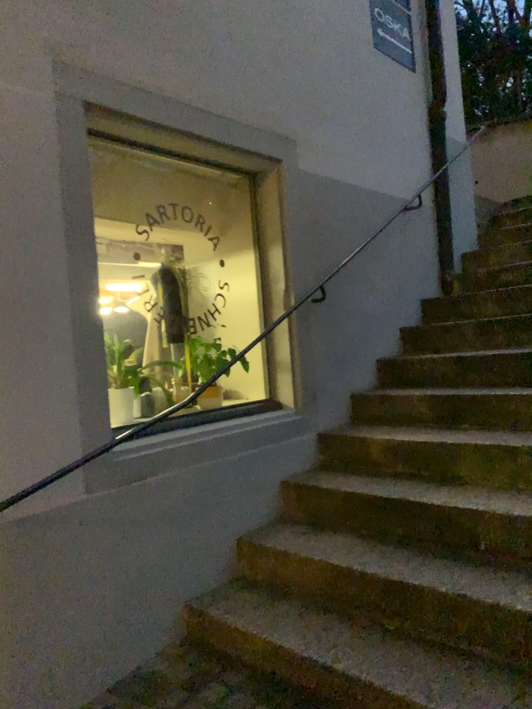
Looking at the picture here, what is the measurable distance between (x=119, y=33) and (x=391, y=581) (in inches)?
88.4

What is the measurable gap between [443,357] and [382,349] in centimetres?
43

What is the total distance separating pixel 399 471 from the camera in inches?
105

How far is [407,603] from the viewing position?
77.4 inches

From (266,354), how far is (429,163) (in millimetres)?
2243

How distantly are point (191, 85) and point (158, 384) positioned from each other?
137cm

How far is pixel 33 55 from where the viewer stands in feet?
6.53

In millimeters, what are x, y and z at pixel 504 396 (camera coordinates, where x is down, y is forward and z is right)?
(228, 2732, 1109)

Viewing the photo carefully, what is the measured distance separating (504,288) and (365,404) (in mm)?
1222

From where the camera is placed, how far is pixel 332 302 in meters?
3.26

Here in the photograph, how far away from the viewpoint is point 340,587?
215 centimetres

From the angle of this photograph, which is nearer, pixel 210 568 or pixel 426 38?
pixel 210 568

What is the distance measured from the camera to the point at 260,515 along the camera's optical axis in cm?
274

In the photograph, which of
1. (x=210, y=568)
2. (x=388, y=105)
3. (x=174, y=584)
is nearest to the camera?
(x=174, y=584)

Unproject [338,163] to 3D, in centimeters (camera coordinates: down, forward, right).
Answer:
(-105, 339, 42)

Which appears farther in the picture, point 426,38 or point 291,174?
point 426,38

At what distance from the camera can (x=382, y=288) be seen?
3.68m

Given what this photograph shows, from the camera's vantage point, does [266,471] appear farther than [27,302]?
Yes

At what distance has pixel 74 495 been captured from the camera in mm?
2014

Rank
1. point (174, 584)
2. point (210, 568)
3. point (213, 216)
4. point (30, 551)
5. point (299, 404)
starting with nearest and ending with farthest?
point (30, 551) → point (174, 584) → point (210, 568) → point (299, 404) → point (213, 216)

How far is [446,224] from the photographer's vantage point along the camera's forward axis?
4305 mm

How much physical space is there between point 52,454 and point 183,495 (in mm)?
614

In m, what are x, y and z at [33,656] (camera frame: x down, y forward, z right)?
(0.99, 1.88, -0.74)
